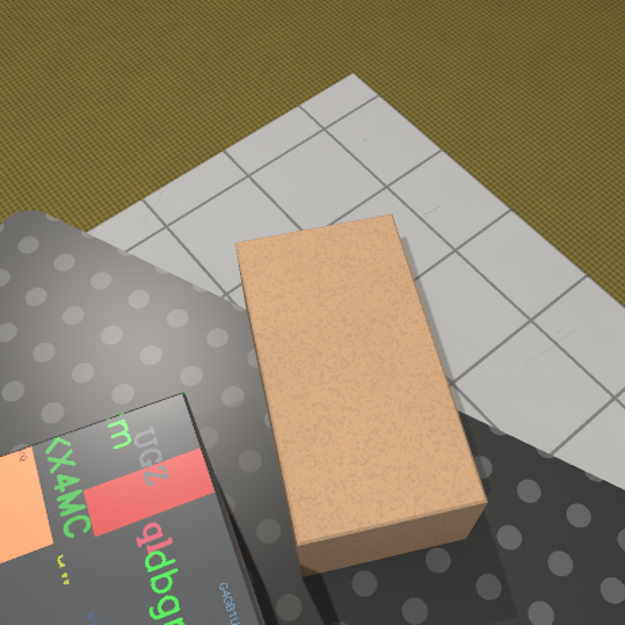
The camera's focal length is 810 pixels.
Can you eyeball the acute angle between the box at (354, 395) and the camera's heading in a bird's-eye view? about 11 degrees
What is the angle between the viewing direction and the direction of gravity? about 30 degrees
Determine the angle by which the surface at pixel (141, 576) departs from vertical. about 90 degrees
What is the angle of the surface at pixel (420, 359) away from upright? about 90 degrees
